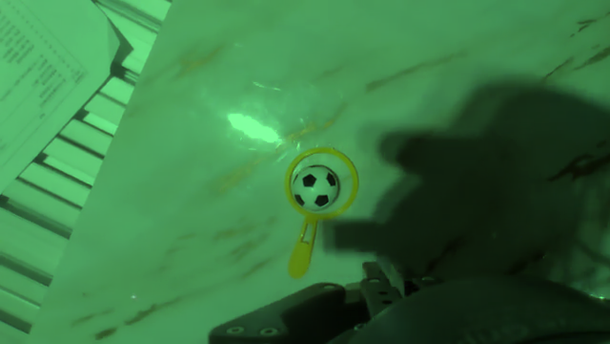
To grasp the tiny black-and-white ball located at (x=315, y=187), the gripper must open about 4 centimeters.
